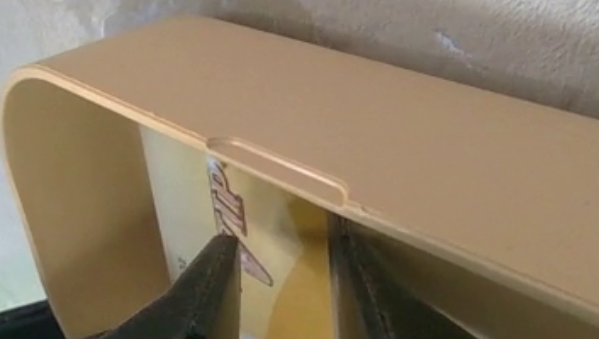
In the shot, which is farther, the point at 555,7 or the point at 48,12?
the point at 48,12

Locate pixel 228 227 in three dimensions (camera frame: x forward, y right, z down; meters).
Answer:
(0.175, -0.017, 0.014)

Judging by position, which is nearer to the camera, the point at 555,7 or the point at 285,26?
the point at 555,7

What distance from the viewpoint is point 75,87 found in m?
0.13

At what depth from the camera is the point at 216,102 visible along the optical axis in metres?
0.12

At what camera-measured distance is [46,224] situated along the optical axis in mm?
176

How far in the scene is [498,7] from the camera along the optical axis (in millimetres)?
111

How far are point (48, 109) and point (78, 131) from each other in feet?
0.04

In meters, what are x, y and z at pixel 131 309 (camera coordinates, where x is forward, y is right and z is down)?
(0.201, -0.046, 0.038)

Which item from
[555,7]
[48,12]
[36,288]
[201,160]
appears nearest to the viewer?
[555,7]

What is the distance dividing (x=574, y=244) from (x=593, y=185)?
1.2cm

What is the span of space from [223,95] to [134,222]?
0.269 feet

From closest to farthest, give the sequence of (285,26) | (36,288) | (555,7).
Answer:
1. (555,7)
2. (285,26)
3. (36,288)

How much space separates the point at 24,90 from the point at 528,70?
9.7cm

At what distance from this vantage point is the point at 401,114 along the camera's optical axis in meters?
0.11

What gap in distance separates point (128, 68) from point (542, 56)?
0.230 feet

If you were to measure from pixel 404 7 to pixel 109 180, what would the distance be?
0.09m

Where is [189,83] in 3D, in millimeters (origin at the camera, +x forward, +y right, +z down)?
(125, -19, -14)

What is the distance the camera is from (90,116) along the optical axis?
0.17m

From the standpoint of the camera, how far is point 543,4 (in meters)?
0.11

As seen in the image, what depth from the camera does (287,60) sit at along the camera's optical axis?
0.429 ft

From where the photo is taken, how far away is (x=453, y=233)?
0.09 m
